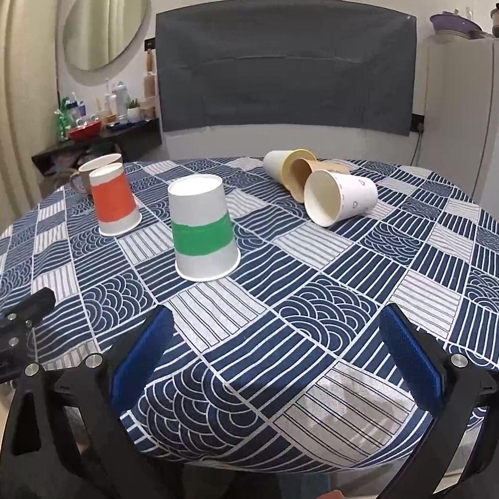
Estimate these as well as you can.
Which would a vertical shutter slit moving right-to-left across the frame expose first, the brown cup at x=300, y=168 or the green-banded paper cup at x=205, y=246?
the brown cup
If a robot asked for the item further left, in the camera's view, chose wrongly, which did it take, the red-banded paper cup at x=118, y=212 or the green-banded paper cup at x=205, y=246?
the green-banded paper cup
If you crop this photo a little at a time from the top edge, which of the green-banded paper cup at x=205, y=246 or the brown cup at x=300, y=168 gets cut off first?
the brown cup
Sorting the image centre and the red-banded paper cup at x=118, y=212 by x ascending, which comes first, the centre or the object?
the object
